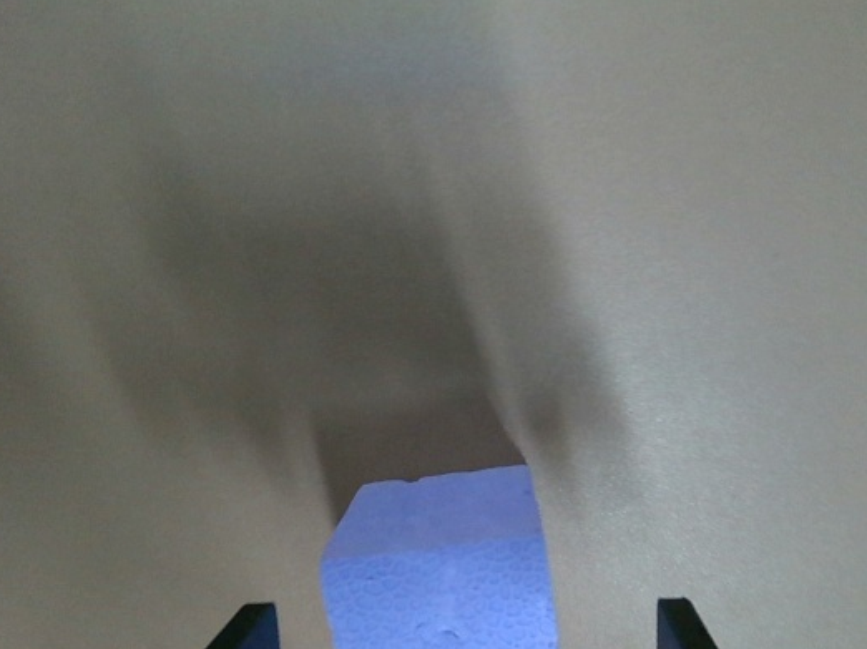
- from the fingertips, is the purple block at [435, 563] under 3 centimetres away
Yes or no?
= Yes
